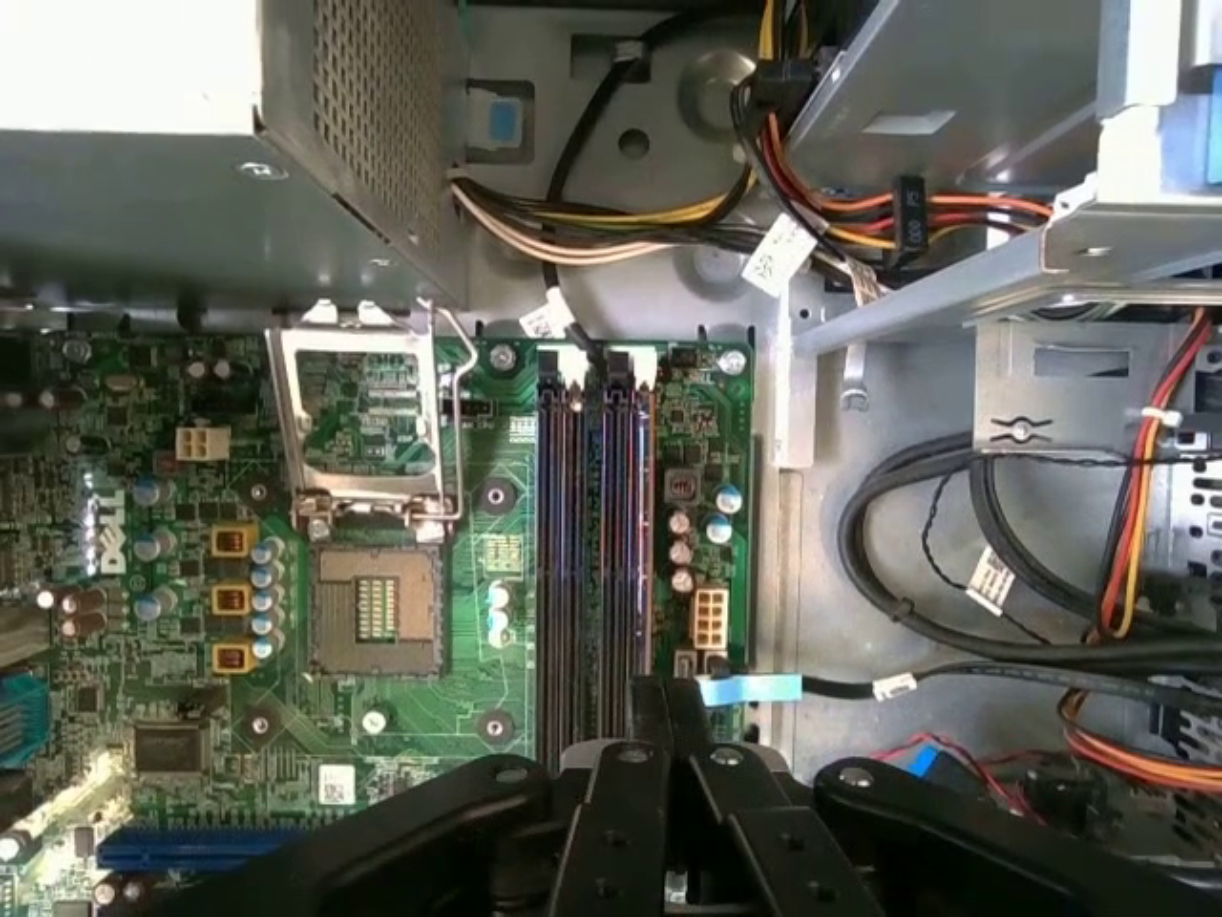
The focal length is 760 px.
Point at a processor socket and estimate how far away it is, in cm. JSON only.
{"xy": [379, 600], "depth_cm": 23.8}
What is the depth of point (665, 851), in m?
0.09
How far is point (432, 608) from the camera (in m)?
0.24
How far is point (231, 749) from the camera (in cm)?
24.0
